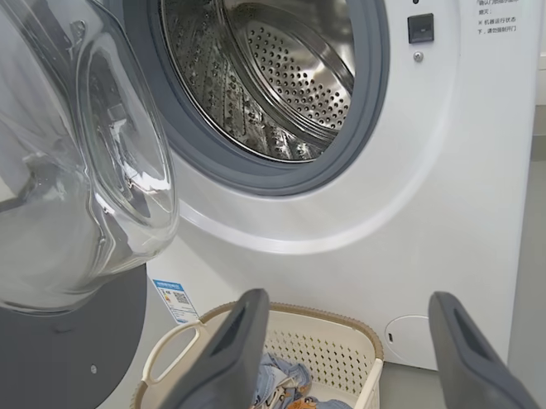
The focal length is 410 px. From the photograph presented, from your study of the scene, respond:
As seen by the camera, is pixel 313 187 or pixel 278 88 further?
pixel 278 88

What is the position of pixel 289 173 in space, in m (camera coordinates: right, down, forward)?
(0.020, -0.036, 0.494)

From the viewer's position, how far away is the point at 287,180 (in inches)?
19.59

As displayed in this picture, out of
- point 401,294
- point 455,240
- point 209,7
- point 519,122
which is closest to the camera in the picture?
point 519,122

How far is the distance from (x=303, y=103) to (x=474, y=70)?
0.457 meters

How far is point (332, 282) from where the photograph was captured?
529mm

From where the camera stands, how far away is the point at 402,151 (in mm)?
401

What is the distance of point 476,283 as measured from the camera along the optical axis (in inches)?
16.52

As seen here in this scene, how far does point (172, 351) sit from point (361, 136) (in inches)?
14.43

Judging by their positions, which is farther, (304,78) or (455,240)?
(304,78)

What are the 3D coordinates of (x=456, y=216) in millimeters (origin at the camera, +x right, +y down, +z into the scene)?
(180, 10, 390)

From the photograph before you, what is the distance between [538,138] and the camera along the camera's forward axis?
0.963m

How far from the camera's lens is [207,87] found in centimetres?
60.9

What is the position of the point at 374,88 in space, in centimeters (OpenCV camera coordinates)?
(9.3, -10.7, 37.9)

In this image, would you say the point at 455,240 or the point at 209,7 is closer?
the point at 455,240

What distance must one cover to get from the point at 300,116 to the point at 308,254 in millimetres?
323

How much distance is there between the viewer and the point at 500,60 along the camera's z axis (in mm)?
303

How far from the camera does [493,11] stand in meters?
0.289

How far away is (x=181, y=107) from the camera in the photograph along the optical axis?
1.805 ft

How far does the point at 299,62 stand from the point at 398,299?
0.440 m

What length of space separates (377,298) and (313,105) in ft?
1.281

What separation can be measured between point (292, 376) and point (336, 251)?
8.25 inches

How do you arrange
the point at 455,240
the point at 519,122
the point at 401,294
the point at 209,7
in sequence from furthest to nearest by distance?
the point at 209,7 > the point at 401,294 > the point at 455,240 > the point at 519,122
